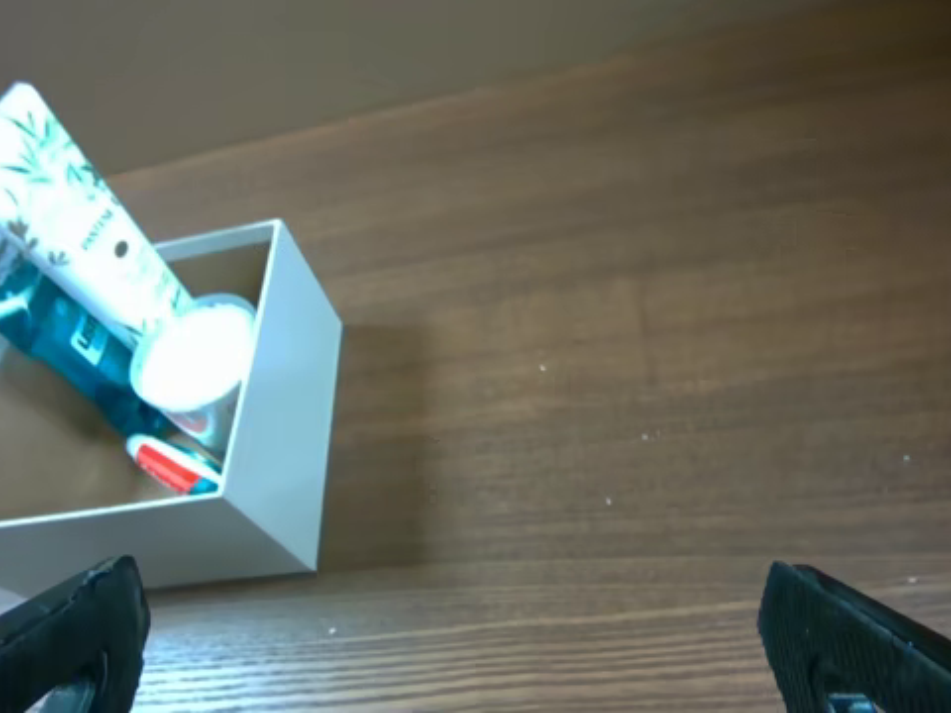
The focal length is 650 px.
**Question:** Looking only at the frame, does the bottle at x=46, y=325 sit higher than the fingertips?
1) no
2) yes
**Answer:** 2

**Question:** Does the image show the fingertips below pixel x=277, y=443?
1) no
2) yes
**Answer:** 2

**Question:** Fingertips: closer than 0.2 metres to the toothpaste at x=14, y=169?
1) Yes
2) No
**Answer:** 2

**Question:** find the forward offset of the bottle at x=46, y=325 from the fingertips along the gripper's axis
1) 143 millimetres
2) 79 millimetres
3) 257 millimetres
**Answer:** 3

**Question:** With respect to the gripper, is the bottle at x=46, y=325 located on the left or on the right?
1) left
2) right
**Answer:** 1

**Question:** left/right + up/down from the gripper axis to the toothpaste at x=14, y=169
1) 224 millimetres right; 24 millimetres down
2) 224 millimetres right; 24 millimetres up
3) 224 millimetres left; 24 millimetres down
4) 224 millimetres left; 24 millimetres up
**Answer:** 4

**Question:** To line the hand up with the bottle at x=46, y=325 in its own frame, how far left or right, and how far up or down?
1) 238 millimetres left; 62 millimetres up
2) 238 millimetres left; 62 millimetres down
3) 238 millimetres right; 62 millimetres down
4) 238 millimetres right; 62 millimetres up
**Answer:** 2

